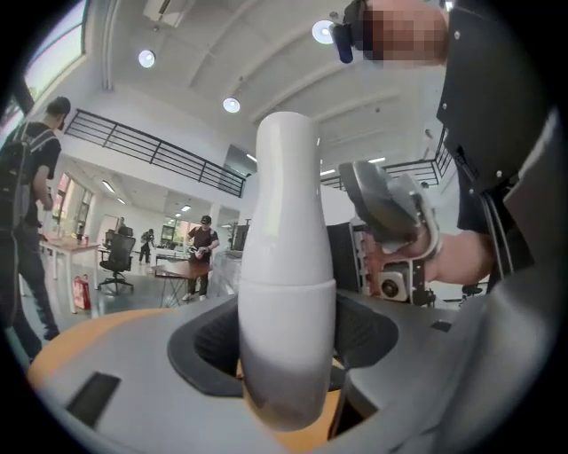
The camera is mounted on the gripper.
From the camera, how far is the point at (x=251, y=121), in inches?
233.8 in.
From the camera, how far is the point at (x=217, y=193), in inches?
202.9 in.
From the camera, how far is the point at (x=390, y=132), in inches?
196.4 in.
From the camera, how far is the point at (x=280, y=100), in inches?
187.0 in.
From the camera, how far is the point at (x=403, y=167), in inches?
151.9 in.
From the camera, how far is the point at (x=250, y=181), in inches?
226.2 in.
